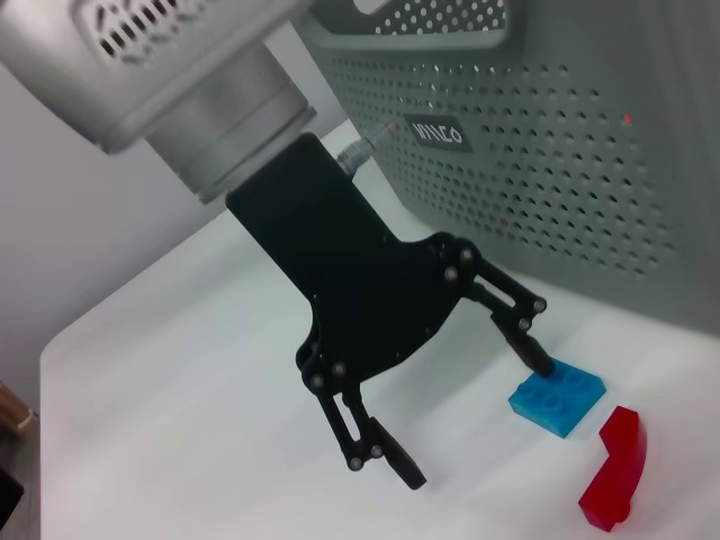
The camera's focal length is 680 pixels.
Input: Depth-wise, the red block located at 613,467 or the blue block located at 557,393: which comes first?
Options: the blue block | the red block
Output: the red block
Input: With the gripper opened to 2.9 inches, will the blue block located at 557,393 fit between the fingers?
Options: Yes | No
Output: Yes
